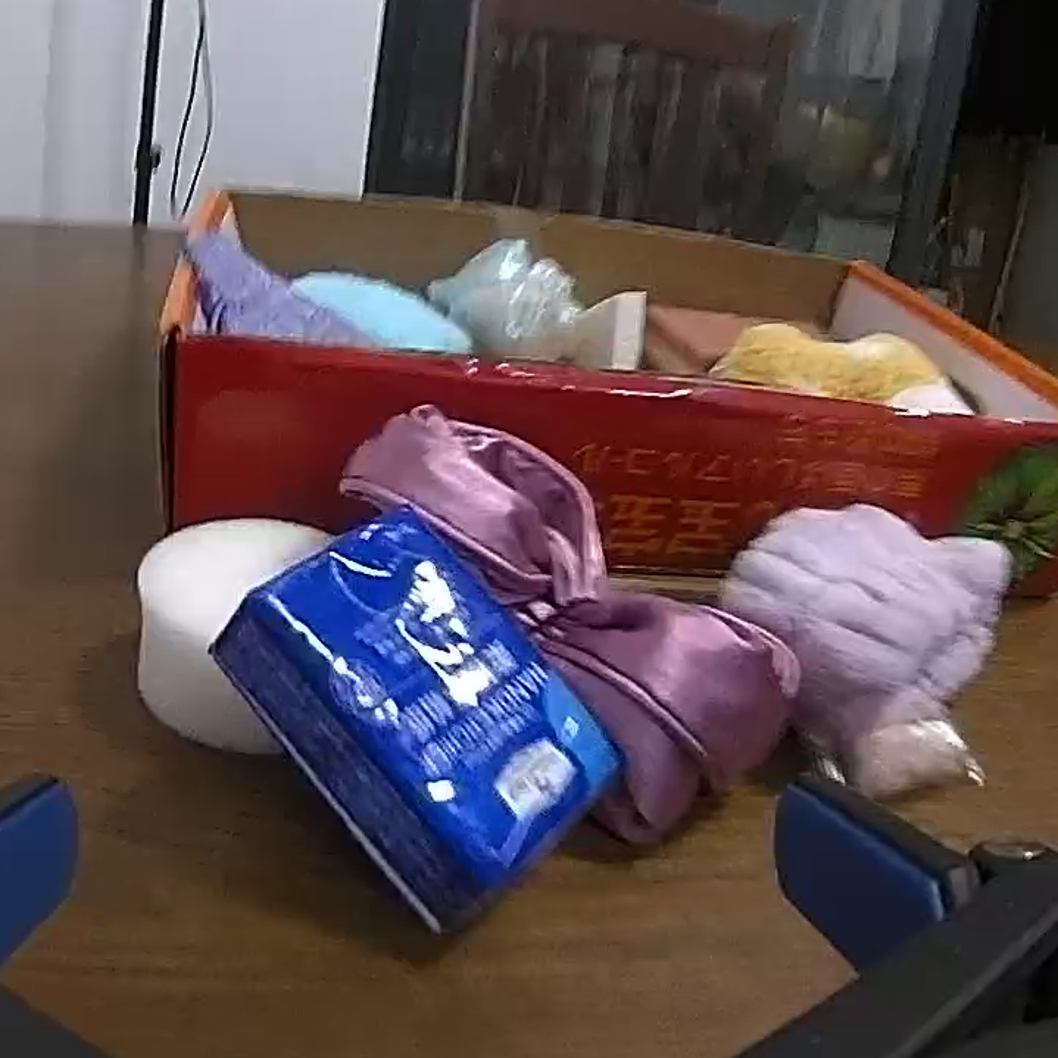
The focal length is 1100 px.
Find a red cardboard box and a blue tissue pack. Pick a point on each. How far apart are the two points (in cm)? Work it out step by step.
Red cardboard box: at (692, 465), depth ≈ 31.8 cm
Blue tissue pack: at (405, 690), depth ≈ 20.9 cm
Gap across the image ≈ 9.5 cm
Depth gap = 31.8 − 20.9 = 10.9 cm
Distance = √(gap across the image² + depth gap²) = √(9.5² + 10.9²) = 14.5 cm
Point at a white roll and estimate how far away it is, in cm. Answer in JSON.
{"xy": [200, 571], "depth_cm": 25.5}
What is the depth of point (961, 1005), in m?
0.069
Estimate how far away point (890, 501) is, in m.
0.334
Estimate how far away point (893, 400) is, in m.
0.405
